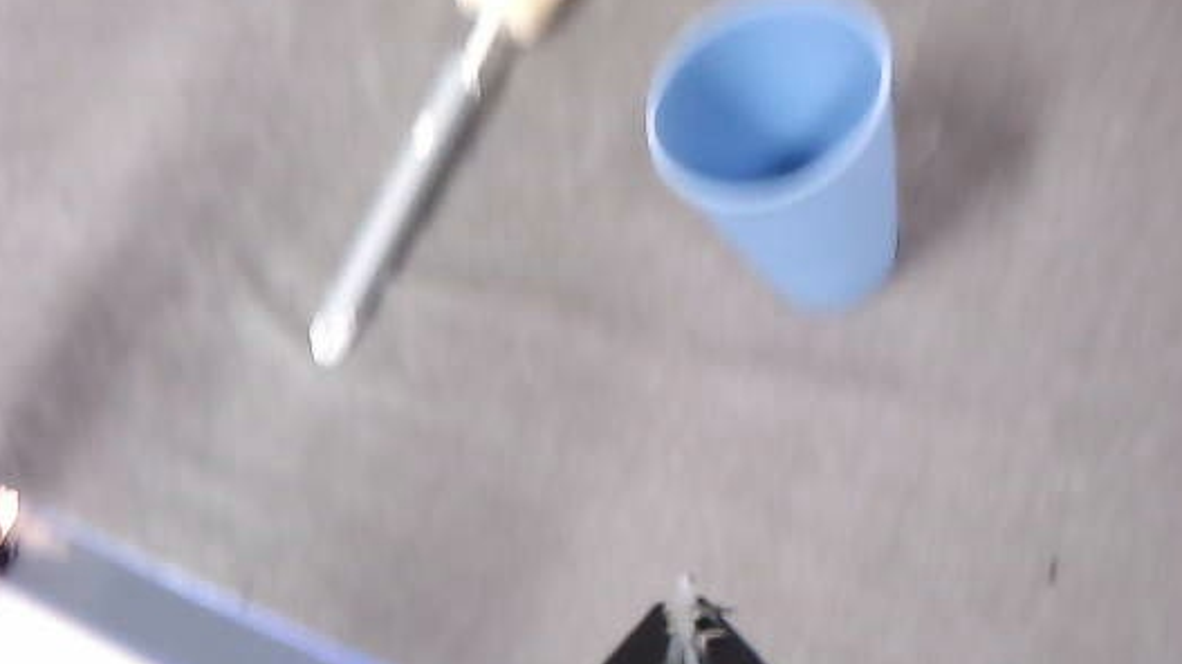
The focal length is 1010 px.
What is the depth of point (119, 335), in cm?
54.7
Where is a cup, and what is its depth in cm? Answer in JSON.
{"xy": [768, 111], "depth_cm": 38.7}
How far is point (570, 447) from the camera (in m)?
0.435
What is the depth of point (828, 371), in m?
0.408
